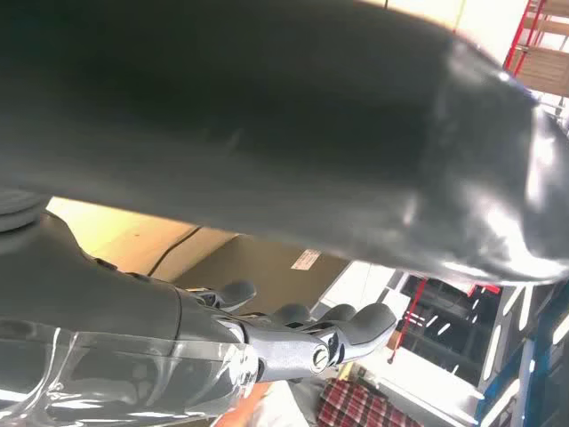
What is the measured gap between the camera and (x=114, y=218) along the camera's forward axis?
0.47m

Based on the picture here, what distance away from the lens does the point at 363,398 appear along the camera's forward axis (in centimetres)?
214.7

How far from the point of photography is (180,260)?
60.5cm

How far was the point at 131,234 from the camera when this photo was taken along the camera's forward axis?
19.74 inches
